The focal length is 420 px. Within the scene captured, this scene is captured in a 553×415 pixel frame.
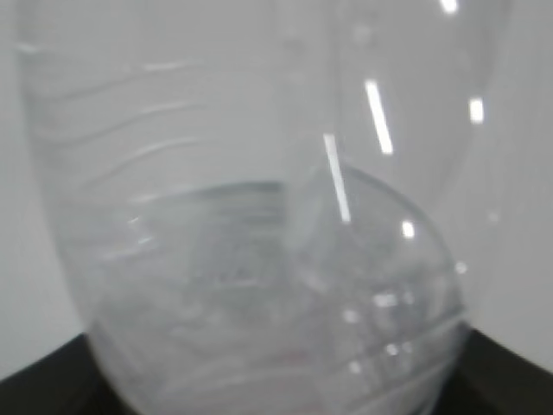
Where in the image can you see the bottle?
[259, 216]

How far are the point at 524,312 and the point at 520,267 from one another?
0.033m

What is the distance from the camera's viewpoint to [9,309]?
30.4cm

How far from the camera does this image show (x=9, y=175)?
1.014 feet

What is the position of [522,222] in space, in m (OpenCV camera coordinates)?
(0.180, 0.023, 0.316)

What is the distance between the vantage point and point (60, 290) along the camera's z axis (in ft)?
1.172

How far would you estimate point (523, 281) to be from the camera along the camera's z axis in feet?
1.026

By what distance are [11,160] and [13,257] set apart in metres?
0.070

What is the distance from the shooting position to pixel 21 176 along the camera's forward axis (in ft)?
1.046

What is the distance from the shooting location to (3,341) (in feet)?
0.975

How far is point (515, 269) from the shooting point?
0.314m

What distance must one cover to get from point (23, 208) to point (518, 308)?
375mm

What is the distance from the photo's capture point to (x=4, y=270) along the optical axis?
30.2 cm

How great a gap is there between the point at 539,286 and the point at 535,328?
30mm

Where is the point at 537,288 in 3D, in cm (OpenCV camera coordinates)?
(18.9, 7.0, 31.2)
